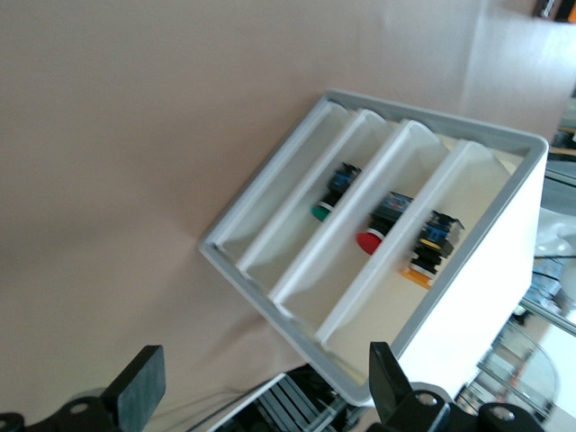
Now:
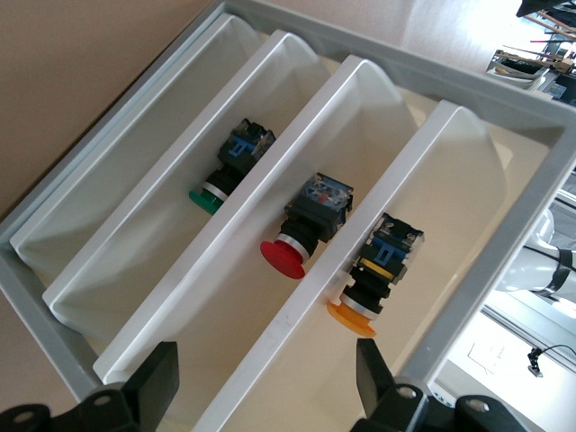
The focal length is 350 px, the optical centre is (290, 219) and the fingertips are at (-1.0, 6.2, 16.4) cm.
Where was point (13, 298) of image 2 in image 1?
[220, 265]
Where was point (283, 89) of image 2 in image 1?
[366, 143]
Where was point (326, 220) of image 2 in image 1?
[396, 218]
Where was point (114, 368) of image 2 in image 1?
[278, 298]
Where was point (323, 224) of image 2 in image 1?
[394, 221]
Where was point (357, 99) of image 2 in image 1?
[413, 144]
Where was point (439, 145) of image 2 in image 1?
[466, 166]
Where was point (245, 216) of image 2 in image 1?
[345, 219]
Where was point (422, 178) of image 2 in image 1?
[458, 188]
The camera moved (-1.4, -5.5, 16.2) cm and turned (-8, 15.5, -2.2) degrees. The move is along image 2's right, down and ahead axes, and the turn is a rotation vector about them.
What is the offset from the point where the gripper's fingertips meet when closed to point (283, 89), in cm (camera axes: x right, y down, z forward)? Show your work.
Same point in image 1: (366, 143)
Lens distortion: small
Corrected for the turn = (366, 143) rotated by (8, -15.5, 2.2) degrees = (275, 93)
Disparity in x = 275 − 283 = -8 px, too small to triangulate
Depth by eye ≈ 28.1 cm
Right of the camera = (x − centre x) × depth ÷ focal length = (283 − 290) × 28.1 ÷ 350 = -0.6 cm
Down from the camera = (y − centre y) × depth ÷ focal length = (89 − 219) × 28.1 ÷ 350 = -10.4 cm
Offset = (right, down, depth) − fingertips = (-0.6, -10.4, 28.1) − (-1.0, 6.2, 16.4) = (0.4, -16.6, 11.7) cm
Between the fingers? no
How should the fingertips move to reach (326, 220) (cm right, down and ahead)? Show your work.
Same point in image 1: (396, 218)
Lens distortion: small
Corrected for the turn = (396, 218) rotated by (8, -15.5, 2.2) degrees = (300, 172)
Disparity in y = 172 − 220 = -48 px
Pixels from centre = 172 − 219 = -47 px
Depth = (focal length × move down − pixels from centre × move ahead) ÷ disparity = (350 × (-5.5) − (-47) × 16.2) ÷ (-48) = (-1925 − (-761.4)) ÷ (-48) = -1163.6 ÷ (-48) = 24.2 cm
Right of the camera = (x − centre x) × depth ÷ focal length = (326 − 290) × 24.2 ÷ 350 = 2.5 cm
Down from the camera = (y − centre y) × depth ÷ focal length = (220 − 219) × 24.2 ÷ 350 = 0.1 cm
Offset = (right, down, depth) − fingertips = (2.5, 0.1, 24.2) − (-1.0, 6.2, 16.4) = (3.5, -6.1, 7.8) cm
Between the fingers? no
